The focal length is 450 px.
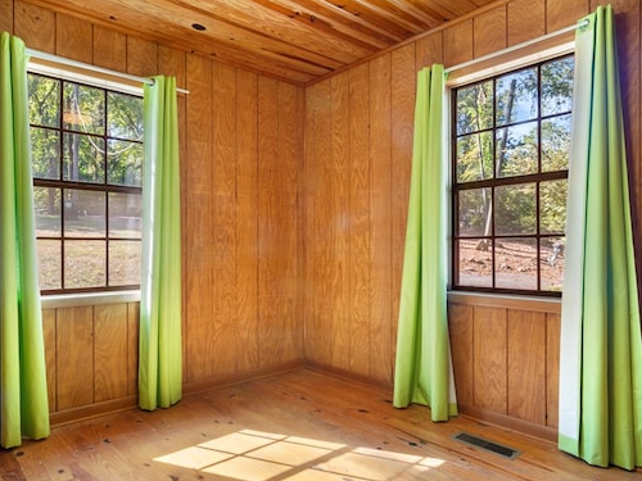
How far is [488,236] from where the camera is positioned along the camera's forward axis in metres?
2.96

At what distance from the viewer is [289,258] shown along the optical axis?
4046 millimetres

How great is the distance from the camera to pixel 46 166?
2.77 meters

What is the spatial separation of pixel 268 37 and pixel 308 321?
2.40 m

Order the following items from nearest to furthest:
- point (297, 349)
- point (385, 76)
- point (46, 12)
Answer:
point (46, 12) → point (385, 76) → point (297, 349)

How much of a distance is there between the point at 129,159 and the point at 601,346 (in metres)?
3.10

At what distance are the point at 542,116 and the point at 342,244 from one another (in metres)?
1.75

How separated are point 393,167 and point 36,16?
254cm

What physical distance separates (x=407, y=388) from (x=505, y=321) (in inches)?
31.7

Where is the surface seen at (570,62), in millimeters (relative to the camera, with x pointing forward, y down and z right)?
(2611, -1019, 1423)

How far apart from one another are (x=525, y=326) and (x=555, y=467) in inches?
30.1

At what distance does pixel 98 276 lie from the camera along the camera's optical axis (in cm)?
298

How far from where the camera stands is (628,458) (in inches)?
87.9

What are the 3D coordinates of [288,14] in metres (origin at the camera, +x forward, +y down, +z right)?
(2.90, -1.47, -0.22)

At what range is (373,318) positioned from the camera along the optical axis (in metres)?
3.57

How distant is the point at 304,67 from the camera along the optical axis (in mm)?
3734

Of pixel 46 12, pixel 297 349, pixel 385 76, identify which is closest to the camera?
pixel 46 12

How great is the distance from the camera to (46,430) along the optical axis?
8.35 ft

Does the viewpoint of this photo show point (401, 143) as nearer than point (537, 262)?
No

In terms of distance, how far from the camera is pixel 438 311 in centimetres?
291

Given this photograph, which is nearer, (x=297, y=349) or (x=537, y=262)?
(x=537, y=262)

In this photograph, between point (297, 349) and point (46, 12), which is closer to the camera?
point (46, 12)

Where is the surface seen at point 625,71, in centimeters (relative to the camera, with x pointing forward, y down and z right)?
(235, -87, 156)
